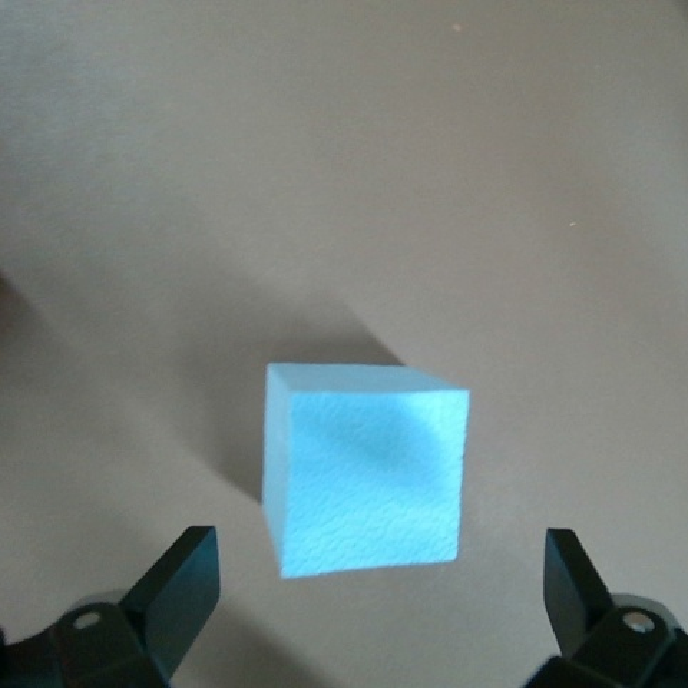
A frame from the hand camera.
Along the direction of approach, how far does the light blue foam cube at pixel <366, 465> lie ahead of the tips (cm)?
1.3 cm

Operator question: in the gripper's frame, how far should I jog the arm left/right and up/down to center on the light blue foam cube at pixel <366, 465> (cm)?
Left by 0.5 cm / up by 2.5 cm

